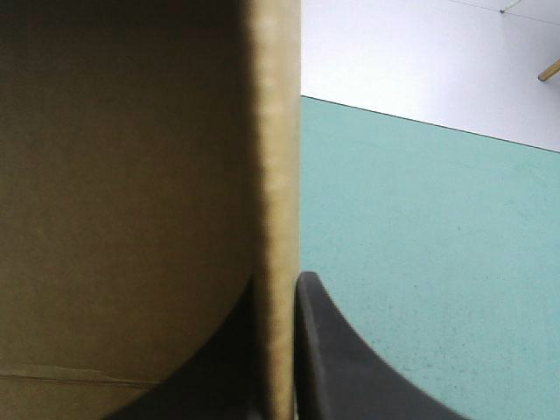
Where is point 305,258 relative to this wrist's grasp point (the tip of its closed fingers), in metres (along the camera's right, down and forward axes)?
(0.024, 0.034, 0.289)

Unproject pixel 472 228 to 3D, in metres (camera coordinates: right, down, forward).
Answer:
(0.205, 0.041, 0.459)

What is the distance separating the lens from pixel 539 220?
0.479 meters

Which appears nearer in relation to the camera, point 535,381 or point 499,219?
point 535,381

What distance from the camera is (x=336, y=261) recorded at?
0.416 metres

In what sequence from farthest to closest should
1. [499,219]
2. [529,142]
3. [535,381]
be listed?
[529,142] → [499,219] → [535,381]

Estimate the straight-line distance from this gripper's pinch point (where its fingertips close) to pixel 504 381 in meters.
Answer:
0.346

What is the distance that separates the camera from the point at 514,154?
53.2 centimetres

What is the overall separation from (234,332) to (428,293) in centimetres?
36.4

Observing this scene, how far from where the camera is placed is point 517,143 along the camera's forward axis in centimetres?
54.3

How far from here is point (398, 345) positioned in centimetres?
38.1

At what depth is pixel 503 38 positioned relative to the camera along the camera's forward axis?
2.408 ft

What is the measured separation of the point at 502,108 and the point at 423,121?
0.132 metres

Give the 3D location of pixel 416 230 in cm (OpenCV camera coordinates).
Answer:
(14.2, 4.2, 44.8)

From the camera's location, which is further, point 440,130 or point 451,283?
point 440,130

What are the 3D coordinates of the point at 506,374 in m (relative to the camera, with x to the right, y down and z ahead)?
(0.198, 0.161, 0.379)

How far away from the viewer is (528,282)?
0.433m

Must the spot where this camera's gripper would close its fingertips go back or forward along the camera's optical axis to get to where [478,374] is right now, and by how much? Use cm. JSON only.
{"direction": "forward", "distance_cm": 25.4}

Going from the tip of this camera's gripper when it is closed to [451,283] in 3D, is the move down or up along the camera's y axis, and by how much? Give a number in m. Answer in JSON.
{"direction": "down", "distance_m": 0.059}

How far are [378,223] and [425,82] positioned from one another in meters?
0.283

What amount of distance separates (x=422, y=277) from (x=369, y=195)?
0.327 feet

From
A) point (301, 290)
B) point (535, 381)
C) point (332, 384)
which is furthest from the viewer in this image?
point (535, 381)

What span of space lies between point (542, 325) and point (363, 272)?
6.81 inches

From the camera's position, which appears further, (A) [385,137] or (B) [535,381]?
(A) [385,137]

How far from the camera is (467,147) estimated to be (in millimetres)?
527

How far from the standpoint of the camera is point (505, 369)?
38.2 cm

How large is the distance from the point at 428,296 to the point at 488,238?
104 mm
